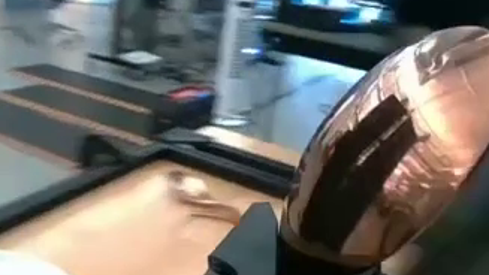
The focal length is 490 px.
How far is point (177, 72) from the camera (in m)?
4.143
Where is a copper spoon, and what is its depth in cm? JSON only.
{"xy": [404, 148], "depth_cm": 7.3}
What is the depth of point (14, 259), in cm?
38.9
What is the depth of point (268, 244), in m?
0.085
